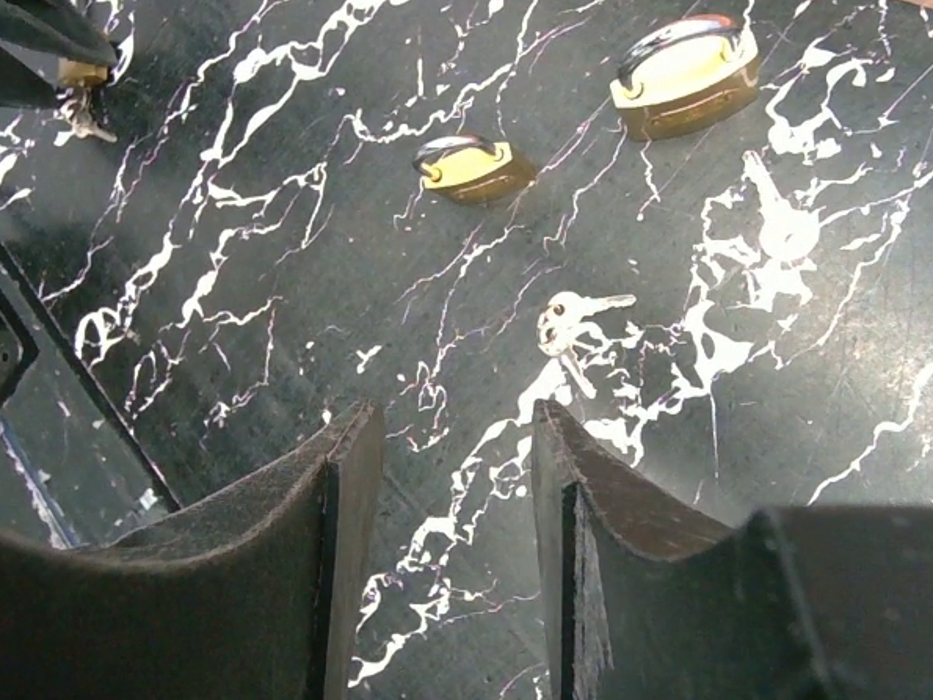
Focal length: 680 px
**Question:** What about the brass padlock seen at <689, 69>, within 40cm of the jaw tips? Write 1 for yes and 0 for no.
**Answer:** 1

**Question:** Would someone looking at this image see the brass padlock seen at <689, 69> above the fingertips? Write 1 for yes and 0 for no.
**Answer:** 1

